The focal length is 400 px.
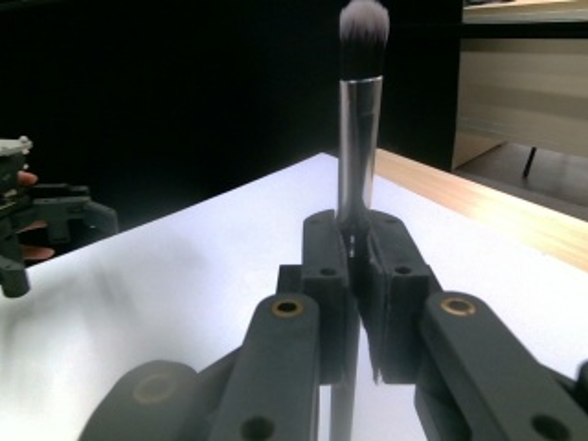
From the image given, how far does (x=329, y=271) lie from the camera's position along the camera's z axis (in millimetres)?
80

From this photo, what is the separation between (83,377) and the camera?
346mm

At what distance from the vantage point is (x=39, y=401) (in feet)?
1.095

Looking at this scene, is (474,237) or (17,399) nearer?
(17,399)

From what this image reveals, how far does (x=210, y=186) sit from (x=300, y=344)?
4.138ft

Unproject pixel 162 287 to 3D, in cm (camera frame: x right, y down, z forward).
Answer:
(-14.1, 7.2, 43.7)

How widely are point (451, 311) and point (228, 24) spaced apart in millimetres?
1258

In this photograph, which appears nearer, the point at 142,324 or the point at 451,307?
the point at 451,307

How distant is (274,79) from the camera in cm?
127.9

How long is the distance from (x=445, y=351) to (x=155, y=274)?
44.0 cm

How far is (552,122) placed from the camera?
1.370 metres

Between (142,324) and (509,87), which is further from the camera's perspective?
(509,87)

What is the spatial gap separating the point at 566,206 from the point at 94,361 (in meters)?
1.698

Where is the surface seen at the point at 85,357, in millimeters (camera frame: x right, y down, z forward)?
(-188, 124, 368)

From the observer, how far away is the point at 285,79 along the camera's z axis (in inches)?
51.07

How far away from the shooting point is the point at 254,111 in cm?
128.1

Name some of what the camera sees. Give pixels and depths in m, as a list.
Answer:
- brush [359,118]: 0.084 m

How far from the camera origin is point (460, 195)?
0.509m
